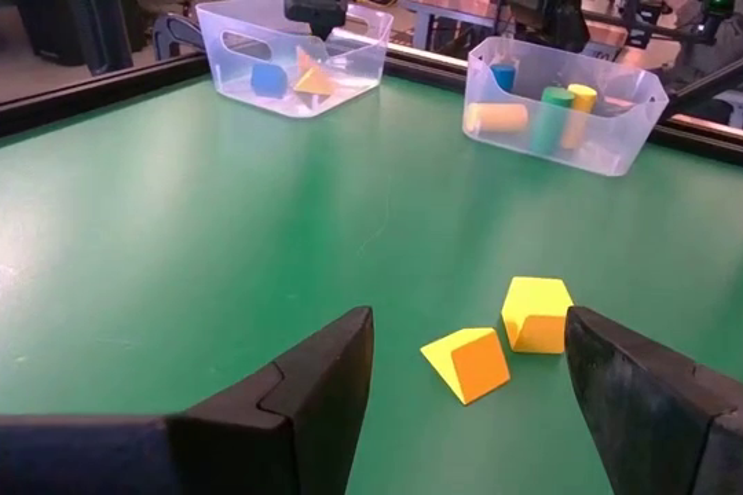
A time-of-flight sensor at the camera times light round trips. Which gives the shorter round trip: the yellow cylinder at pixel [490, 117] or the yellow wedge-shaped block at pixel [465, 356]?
the yellow wedge-shaped block
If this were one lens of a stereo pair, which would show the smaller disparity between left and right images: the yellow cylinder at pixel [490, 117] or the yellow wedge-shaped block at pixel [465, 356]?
the yellow cylinder
